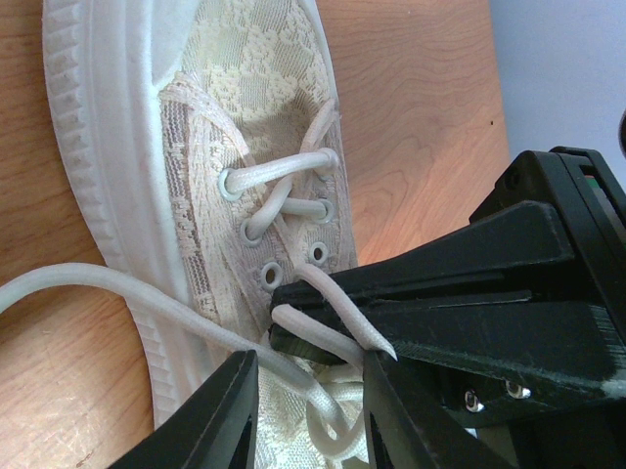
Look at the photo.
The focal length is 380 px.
Could you check which is nearer to the camera, the point at x=197, y=31 or the point at x=489, y=126? Answer: The point at x=197, y=31.
How far from the camera would you say the point at x=273, y=210 is? Report lengths in centimetres. Answer: 11.1 centimetres.
What depth would a depth sensor at the camera report for the point at x=206, y=206? Report lengths in centimetres. Answer: 9.8 centimetres.
How far does the point at x=296, y=365 lie from the point of view of this shot? Report lengths in centimetres. Answer: 10.7 centimetres.
Looking at this photo, what's the depth of the point at x=206, y=55? Report lengths in centimetres. Answer: 10.3 centimetres.
From the point at x=489, y=126, how far is the point at x=197, y=31? Report lengths in centimetres. Answer: 48.3 centimetres.
What's the depth of the point at x=192, y=330 in this frame? Report lengths in centimetres. Answer: 9.8 centimetres.
